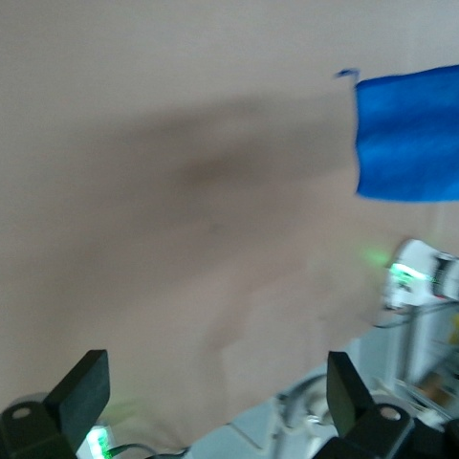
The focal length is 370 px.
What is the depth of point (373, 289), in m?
1.103
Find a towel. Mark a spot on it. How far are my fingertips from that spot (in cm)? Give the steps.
Where the fingertips would meet: pixel (217, 373), depth ≈ 16.4 cm
Towel: pixel (429, 133), depth ≈ 41.6 cm
Forward = object depth - fingertip depth = 41.6 - 16.4 = 25.2 cm
Right of the fingertips ≈ 22.3 cm
Down from the fingertips ≈ -17.5 cm
Total distance = √(forward² + right² + down²) = √(25.2² + 22.3² + (-17.5)²) = 37.9 cm
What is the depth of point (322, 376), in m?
1.586
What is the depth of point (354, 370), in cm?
13.3
